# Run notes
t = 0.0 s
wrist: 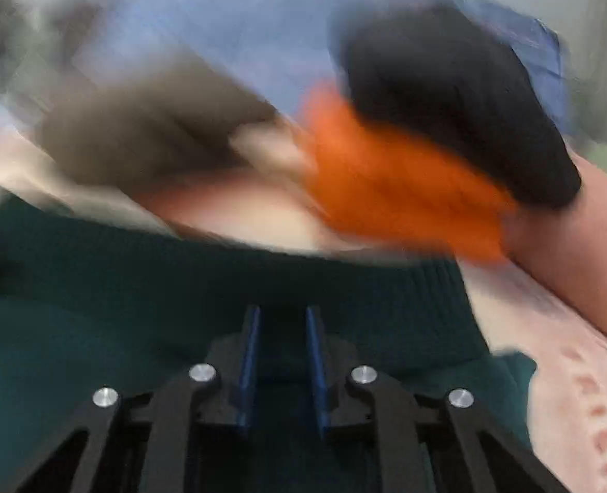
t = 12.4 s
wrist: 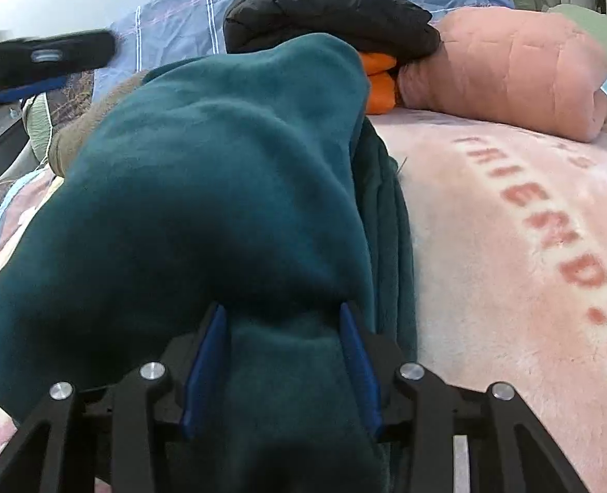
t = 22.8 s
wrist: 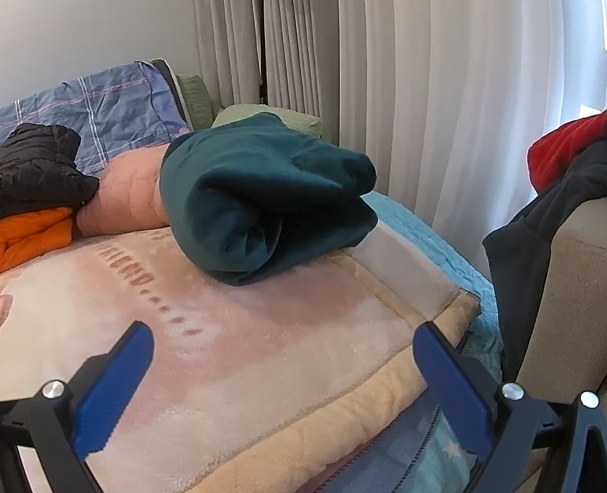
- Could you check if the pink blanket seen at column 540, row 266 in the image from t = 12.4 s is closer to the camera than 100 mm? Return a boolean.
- False
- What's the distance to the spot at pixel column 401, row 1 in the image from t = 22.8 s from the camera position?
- Approximately 552 mm.
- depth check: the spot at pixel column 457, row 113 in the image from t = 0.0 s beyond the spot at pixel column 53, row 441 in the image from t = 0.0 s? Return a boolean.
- True
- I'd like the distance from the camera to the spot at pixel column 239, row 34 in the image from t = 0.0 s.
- About 735 mm.
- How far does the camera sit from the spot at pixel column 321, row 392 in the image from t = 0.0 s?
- That's 78 mm.
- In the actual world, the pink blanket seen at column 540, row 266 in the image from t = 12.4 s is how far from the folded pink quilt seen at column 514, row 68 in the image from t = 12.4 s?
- It's about 268 mm.
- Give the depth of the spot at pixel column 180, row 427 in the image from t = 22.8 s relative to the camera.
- It's 191 mm away.
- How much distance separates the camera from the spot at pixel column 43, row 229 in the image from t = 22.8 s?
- The camera is 420 mm from the spot at pixel column 43, row 229 in the image from t = 22.8 s.
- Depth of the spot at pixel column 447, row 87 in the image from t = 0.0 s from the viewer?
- Looks like 214 mm.
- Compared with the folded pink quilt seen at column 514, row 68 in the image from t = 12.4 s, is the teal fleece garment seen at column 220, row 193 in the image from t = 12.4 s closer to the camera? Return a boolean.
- True
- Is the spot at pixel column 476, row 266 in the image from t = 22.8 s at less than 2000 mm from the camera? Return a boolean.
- True
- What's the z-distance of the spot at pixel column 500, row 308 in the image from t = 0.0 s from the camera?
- Its depth is about 230 mm.
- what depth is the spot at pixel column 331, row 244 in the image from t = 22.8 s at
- About 349 mm.
